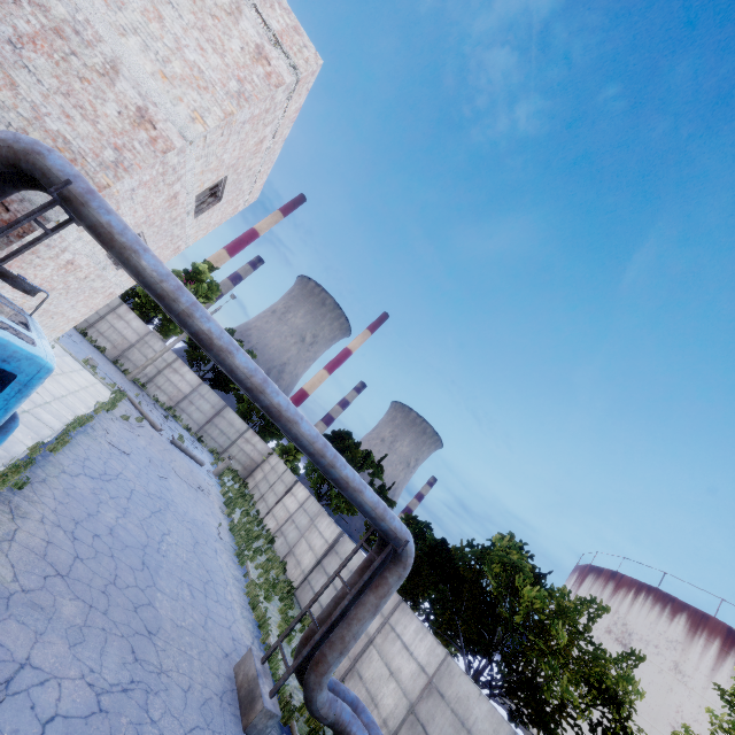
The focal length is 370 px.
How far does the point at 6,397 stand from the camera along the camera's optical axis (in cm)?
451

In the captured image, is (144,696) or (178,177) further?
(178,177)

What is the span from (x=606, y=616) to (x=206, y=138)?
84.9m

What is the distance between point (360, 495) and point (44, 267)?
983cm

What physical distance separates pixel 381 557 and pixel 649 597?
75.9 m

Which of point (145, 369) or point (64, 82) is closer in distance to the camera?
point (64, 82)

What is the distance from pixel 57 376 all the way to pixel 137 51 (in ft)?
45.0

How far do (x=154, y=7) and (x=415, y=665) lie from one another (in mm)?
19680

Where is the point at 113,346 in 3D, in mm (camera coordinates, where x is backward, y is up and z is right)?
(-29094, 1682, -20138)

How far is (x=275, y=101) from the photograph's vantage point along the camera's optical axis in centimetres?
1027

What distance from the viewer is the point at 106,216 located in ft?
21.0

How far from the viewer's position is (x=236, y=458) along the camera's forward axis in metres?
33.7

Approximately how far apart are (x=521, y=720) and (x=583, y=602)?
5.10 meters

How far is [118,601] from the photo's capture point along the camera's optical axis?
7844 mm

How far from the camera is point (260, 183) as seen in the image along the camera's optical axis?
17.1 metres

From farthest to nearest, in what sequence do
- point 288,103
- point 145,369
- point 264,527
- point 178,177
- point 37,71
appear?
1. point 145,369
2. point 264,527
3. point 288,103
4. point 178,177
5. point 37,71

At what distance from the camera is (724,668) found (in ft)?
165

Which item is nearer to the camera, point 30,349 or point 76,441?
point 30,349

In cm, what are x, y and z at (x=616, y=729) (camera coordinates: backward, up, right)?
(-1148, -1132, 776)

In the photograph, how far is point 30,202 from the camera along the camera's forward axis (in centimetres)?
760

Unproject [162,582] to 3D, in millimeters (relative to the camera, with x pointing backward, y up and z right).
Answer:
(-9750, -5713, -5439)

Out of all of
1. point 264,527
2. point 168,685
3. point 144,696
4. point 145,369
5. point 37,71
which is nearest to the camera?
point 144,696

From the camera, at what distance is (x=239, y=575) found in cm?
1455
